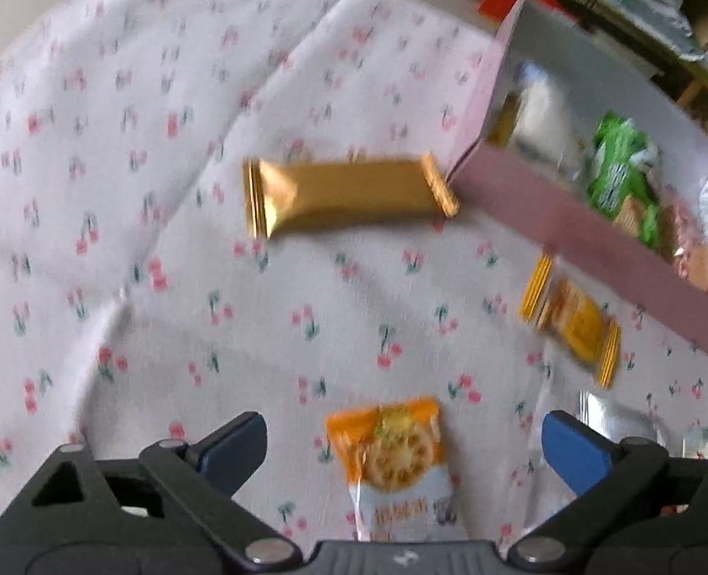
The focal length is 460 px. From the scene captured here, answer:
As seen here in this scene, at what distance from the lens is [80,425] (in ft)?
0.519

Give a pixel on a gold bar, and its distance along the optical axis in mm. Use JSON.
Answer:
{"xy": [346, 193], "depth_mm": 218}

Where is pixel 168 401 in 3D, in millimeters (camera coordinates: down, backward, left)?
(45, -172, 76)

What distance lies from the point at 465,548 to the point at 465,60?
323 millimetres

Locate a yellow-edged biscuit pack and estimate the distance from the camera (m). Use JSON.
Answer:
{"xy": [578, 322], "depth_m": 0.228}

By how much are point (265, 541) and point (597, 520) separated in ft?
0.175

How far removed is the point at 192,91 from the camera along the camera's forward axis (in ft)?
0.766

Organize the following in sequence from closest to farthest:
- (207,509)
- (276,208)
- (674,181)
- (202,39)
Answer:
1. (207,509)
2. (276,208)
3. (202,39)
4. (674,181)

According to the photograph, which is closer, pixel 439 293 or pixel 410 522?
pixel 410 522

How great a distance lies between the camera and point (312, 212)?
0.211 meters

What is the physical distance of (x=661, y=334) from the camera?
0.256m

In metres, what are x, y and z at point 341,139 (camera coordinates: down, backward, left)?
(-0.081, -0.243, 0.008)

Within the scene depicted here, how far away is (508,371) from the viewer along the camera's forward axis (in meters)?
0.213

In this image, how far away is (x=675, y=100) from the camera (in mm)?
934

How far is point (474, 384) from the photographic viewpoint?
20.6 centimetres

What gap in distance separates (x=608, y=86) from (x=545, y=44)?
0.217ft

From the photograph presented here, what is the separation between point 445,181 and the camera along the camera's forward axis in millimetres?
237

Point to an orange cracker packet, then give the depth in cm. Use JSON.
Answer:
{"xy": [392, 461], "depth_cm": 17.3}

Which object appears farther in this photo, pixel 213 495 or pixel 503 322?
pixel 503 322

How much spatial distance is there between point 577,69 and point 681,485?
354 mm
